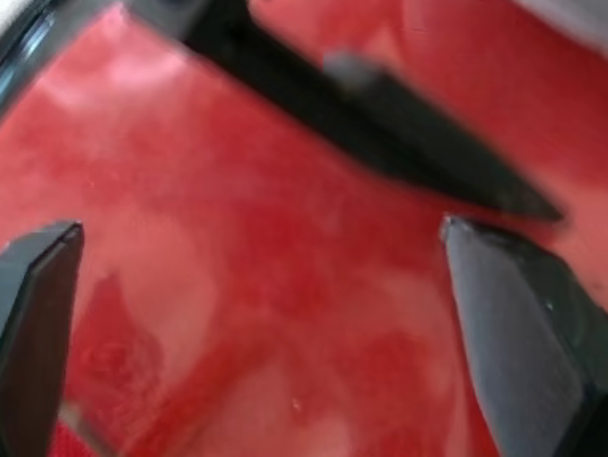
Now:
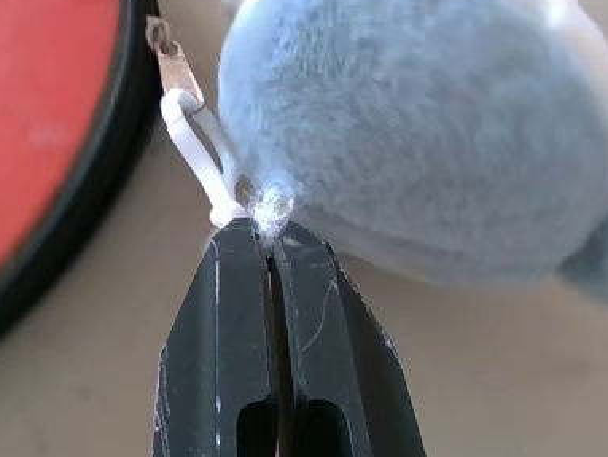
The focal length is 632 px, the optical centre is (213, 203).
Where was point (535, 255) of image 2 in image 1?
out of view
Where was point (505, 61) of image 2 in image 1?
out of view
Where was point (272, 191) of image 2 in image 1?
out of view
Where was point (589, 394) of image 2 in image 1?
out of view
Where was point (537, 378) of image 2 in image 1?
out of view
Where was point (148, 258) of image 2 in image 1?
out of view
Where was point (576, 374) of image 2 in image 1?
out of view
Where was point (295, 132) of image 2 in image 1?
out of view
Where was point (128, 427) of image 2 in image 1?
out of view
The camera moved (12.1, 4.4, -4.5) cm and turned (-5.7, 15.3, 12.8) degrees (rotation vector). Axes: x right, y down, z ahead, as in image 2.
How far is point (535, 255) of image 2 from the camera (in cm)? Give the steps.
In image 1: out of view, so can't triangulate
Estimated depth ≈ 12.4 cm
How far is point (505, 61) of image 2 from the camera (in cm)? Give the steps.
In image 1: out of view, so can't triangulate
Estimated depth ≈ 11.1 cm
